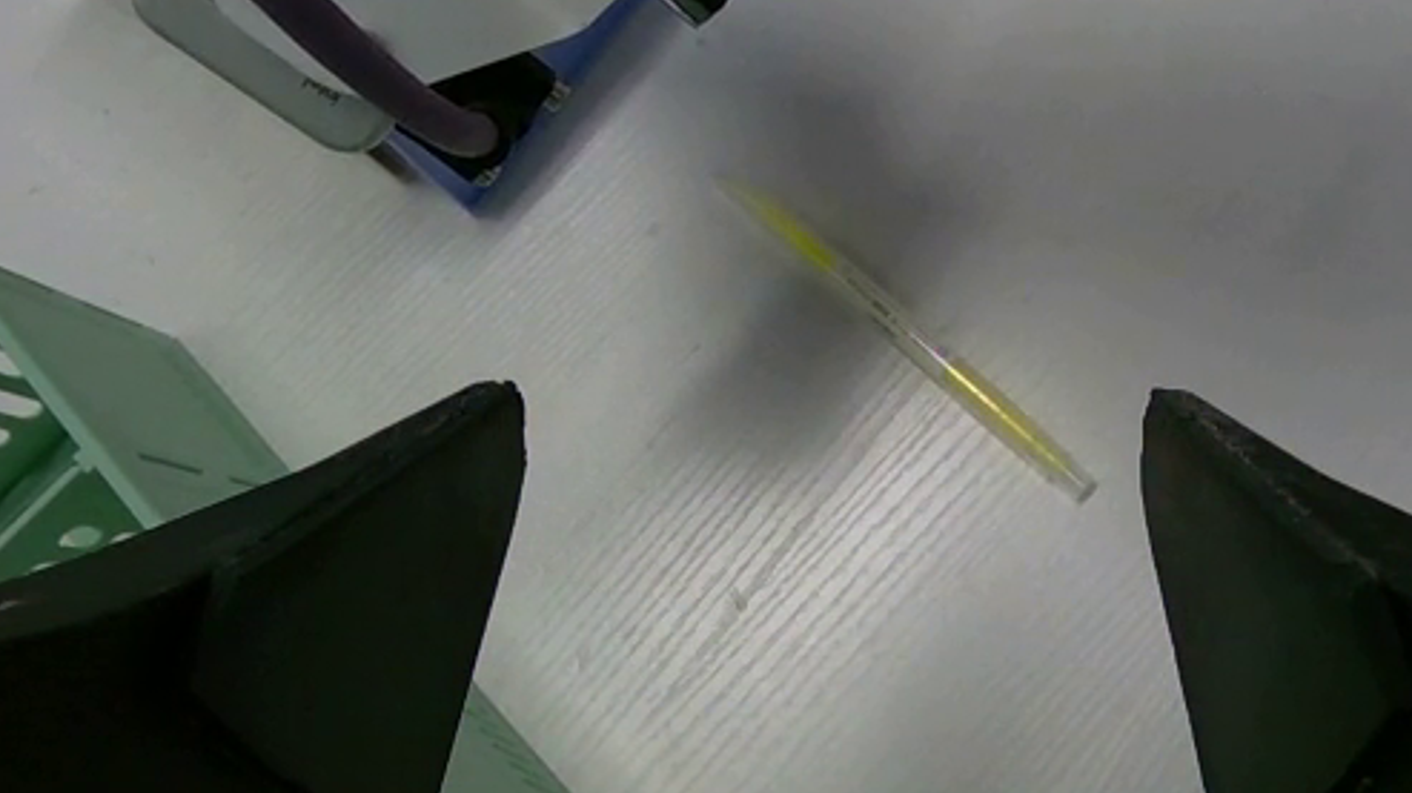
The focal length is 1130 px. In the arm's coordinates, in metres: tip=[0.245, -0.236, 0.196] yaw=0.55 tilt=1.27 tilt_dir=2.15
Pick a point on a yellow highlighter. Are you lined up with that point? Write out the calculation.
Yellow highlighter: at (846, 279)
Spot straight below the gripper: (911, 593)
Offset right in the picture ≈ -0.019 m
Offset up in the picture ≈ 0.095 m
Picture right, in the arm's axes = (cos(yaw), sin(yaw)) = (cos(0.55), sin(0.55)) = (0.853, 0.523)
Picture up, in the arm's axes = (-sin(yaw), cos(yaw)) = (-0.523, 0.853)
Move = offset right × picture right + offset up × picture up = -0.019 × (0.853, 0.523) + 0.095 × (-0.523, 0.853) = (-0.066, 0.071) m
New position = tip + move = (0.245, -0.236) + (-0.066, 0.071) = (0.179, -0.165) m
Length of the move = √((-0.066)² + 0.071²) = 0.097 m
Lined up (within 0.02 m)? 0.097 ≥ 0.02, so no
